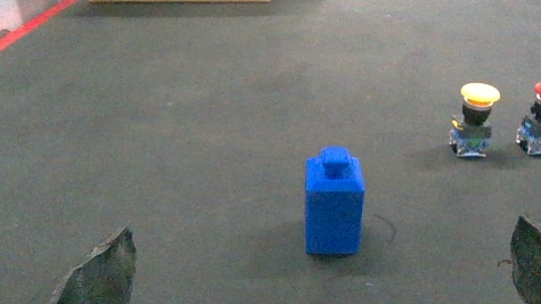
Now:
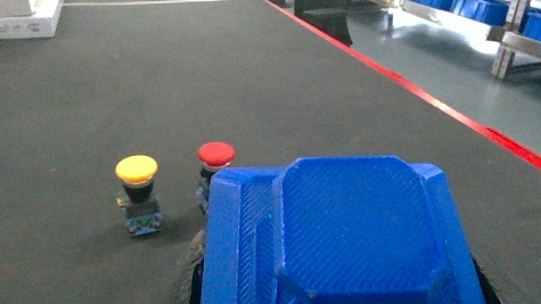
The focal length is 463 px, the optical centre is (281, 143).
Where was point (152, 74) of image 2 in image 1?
[426, 33]
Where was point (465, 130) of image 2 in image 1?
out of view
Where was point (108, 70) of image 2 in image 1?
[385, 26]
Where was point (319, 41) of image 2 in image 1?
out of view
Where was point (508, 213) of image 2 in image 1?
out of view
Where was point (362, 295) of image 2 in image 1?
moved
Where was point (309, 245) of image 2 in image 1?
out of view
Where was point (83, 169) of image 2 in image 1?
[394, 100]
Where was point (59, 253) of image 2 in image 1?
[399, 158]
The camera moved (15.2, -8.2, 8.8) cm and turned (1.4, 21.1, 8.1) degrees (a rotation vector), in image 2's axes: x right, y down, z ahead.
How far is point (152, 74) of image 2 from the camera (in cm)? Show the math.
Match in image 1: (426, 33)
Lens distortion: small
Without the rotation = (426, 33) rotated by (-1.4, -21.1, -8.1) degrees = (236, 42)
Disparity in x = 236 - 152 = 84 px
Pixels from centre = 236 - 281 = -45 px
Depth = (focal length * move right - pixels from centre * move ahead) / disparity = (463 * 15.2 - (-45) * 8.8) / 84 = (7037.6 - (-396)) / 84 = 7433.6 / 84 = 88.5 cm
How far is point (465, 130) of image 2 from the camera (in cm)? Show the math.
Match in image 1: out of view, so can't triangulate
Estimated depth: about 73.6 cm
